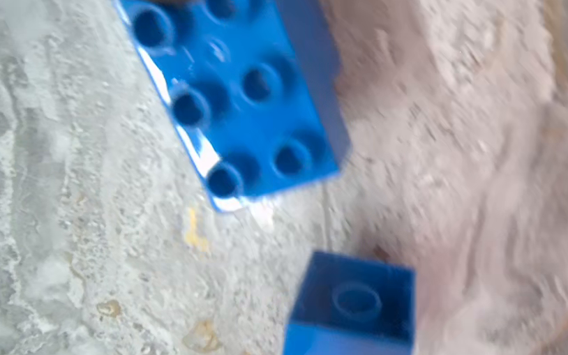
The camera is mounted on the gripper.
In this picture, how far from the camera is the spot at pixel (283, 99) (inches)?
4.0 in
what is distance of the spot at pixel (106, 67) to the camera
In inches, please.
6.2 in
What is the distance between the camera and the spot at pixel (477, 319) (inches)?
6.2 in
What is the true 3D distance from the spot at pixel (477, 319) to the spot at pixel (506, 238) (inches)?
1.3 in
